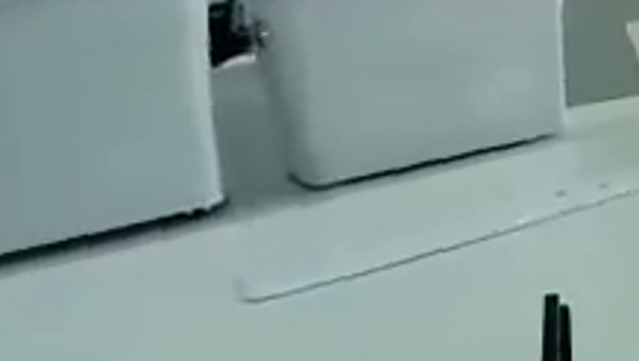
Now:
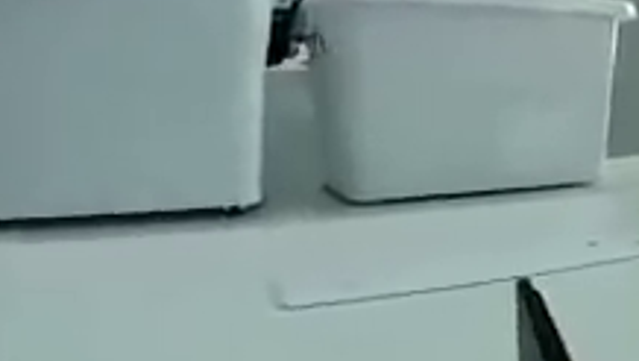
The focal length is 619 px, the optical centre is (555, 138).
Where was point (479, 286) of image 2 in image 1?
[446, 252]
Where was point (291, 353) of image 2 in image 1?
[262, 348]
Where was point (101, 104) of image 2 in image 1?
[52, 128]
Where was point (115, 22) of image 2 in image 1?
[55, 42]
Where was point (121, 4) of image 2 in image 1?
[58, 24]
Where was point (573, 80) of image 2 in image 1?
[522, 33]
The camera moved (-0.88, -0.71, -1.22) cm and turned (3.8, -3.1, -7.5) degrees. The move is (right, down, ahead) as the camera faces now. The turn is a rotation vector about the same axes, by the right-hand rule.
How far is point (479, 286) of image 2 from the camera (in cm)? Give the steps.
Same point in image 1: (446, 252)
Lens distortion: small
Corrected for the turn = (446, 252) rotated by (-3.8, 3.1, 7.5) degrees = (462, 281)
Disparity in x = 462 − 479 = -17 px
Pixels from centre = 462 − 555 = -93 px
Depth = (focal length × move right − pixels from centre × move ahead) / disparity = (619 × (-0.88) − (-93) × (-1.22)) / (-17) = (-544.72 − 113.46) / (-17) = -658.18 / (-17) = 38.7 cm
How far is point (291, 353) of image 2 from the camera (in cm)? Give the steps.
Same point in image 1: (262, 348)
Lens distortion: too large to triangulate
Depth ≈ 27.4 cm
